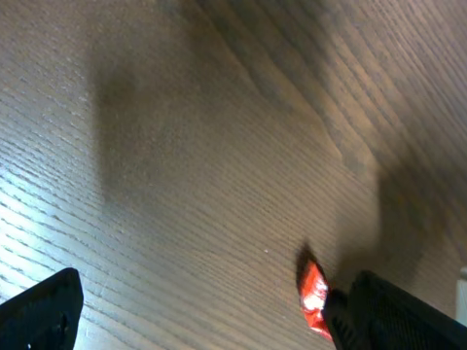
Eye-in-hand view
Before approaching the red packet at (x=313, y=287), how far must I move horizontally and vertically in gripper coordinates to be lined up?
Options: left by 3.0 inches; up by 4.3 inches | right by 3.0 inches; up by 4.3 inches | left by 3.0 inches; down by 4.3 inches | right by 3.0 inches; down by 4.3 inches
right by 3.0 inches; down by 4.3 inches
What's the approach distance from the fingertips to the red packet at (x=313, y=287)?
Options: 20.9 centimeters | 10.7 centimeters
10.7 centimeters
